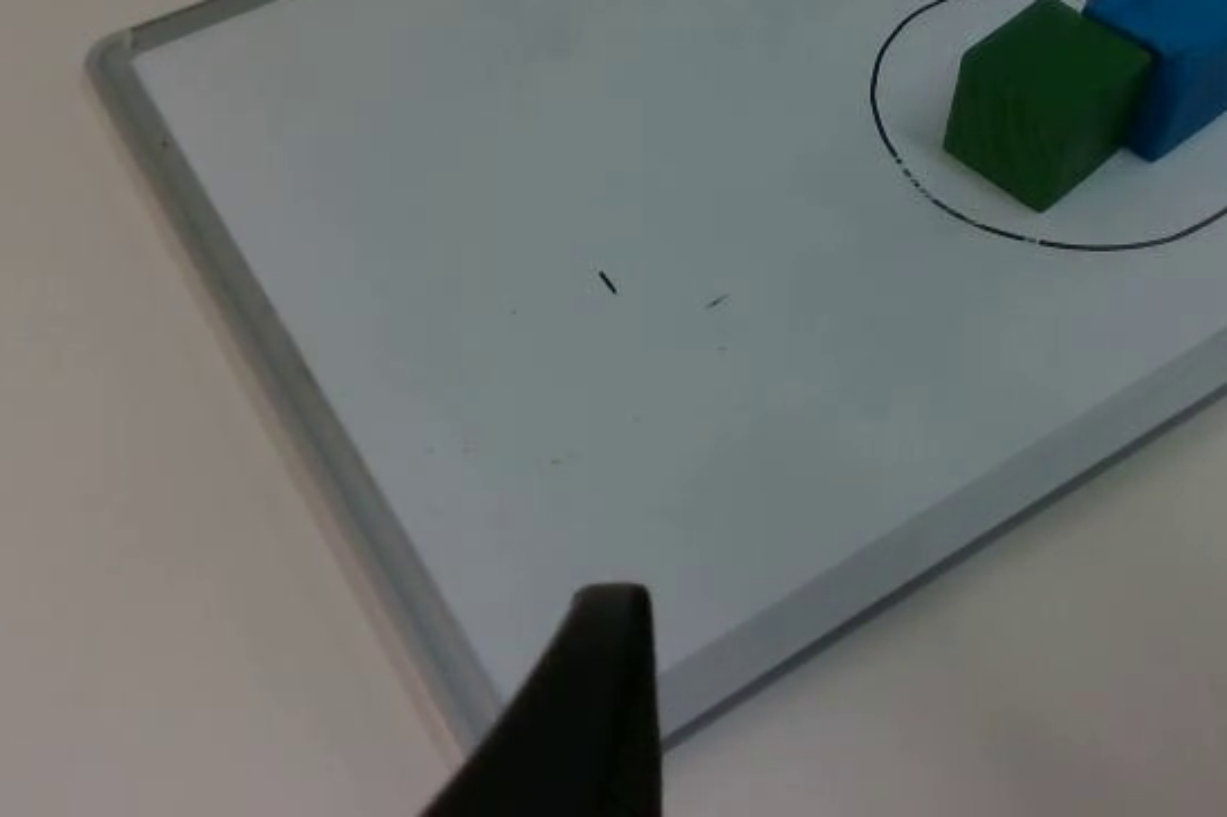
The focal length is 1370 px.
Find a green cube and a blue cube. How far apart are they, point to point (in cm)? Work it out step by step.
Green cube: at (1053, 86), depth ~ 48.5 cm
Blue cube: at (1203, 30), depth ~ 50.2 cm
Offset in the image plane ~ 6.3 cm
Depth offset = 50.2 - 48.5 = 1.7 cm
Total distance = sqrt(offset in the image plane**2 + depth offset**2) = sqrt(6.3**2 + 1.7**2) = 6.5 cm
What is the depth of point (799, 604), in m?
0.414
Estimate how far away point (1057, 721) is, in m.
0.392
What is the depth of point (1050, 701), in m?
0.396
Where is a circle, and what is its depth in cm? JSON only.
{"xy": [1133, 205], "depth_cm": 51.8}
